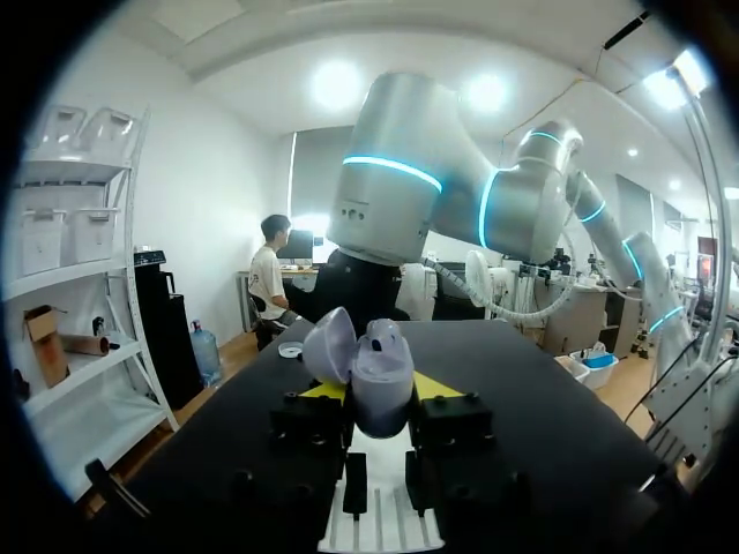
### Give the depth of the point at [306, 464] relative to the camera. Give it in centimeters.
5.4

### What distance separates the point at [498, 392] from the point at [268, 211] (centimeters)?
309.8

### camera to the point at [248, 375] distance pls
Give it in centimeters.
39.5

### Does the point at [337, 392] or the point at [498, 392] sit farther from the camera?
point at [498, 392]

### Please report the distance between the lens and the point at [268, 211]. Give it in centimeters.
275.8

